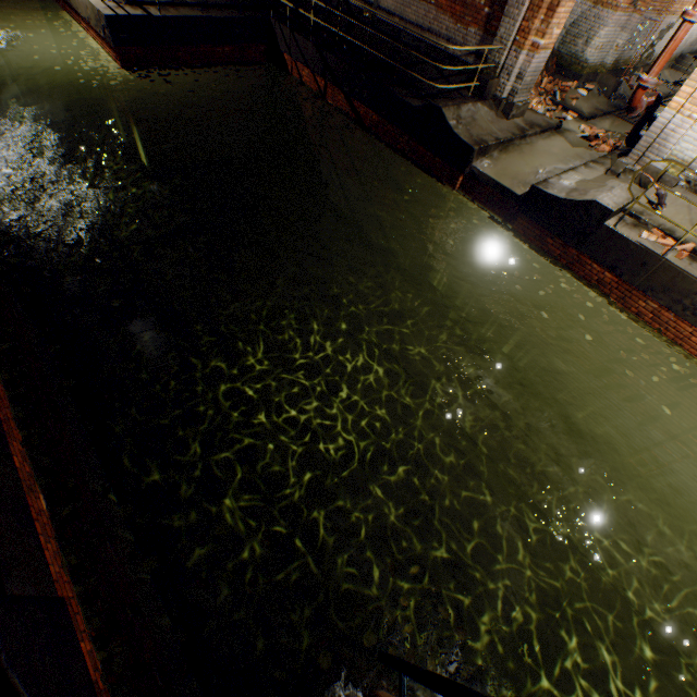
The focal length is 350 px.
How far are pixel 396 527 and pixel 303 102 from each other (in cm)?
1369

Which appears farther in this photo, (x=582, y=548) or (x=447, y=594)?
(x=582, y=548)

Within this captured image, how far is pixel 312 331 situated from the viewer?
1092cm

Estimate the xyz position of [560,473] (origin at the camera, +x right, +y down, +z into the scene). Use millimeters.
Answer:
(5466, 3218, 8992)

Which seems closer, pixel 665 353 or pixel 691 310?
pixel 691 310

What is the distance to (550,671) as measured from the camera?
679cm

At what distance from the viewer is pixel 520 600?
7477mm

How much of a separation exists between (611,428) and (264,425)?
28.7ft

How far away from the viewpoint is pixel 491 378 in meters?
10.2

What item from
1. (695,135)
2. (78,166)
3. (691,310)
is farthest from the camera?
(78,166)

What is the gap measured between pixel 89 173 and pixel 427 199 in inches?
500

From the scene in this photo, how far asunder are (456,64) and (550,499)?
39.4 feet

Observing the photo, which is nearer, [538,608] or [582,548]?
[538,608]

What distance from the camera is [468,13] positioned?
30.0 ft

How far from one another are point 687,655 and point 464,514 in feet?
16.4

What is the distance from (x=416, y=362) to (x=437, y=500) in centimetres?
387

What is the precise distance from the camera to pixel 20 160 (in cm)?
1280

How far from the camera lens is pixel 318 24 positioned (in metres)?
11.6

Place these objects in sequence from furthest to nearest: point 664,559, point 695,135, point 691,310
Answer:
point 664,559 → point 695,135 → point 691,310

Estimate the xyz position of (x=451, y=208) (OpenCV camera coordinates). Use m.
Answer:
(2.88, -3.91, 9.74)

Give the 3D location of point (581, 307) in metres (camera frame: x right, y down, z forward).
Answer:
(5.37, -0.94, 8.05)

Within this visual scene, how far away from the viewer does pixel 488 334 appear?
34.2ft

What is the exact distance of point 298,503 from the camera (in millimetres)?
7816
